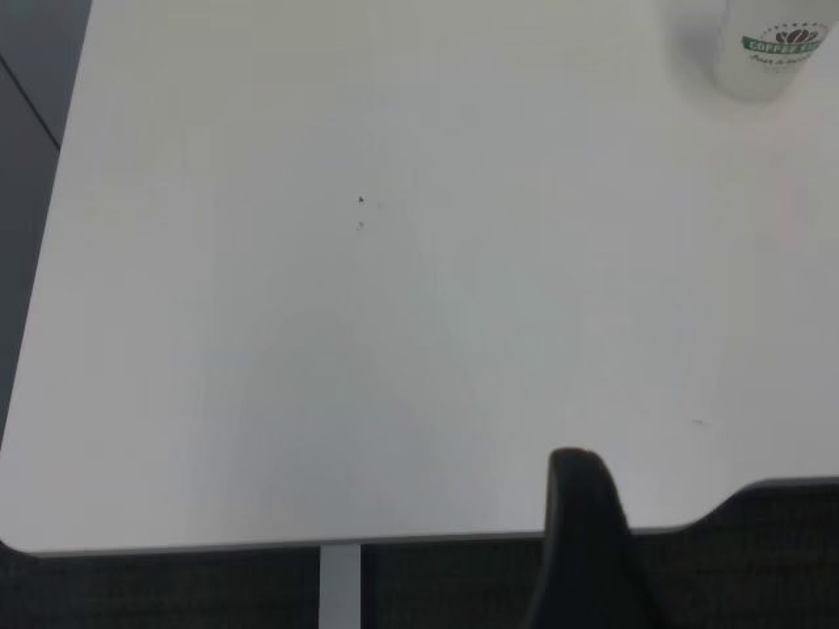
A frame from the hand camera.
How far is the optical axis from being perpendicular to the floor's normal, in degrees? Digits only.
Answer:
63
